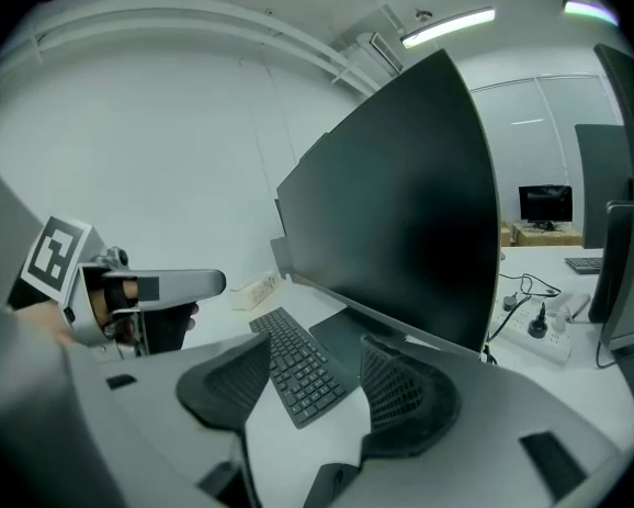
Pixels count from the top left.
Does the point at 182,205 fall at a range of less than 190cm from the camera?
Yes
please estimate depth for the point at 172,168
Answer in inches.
29.8in
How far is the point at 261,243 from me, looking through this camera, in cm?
115.0cm
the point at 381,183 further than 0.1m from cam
Yes
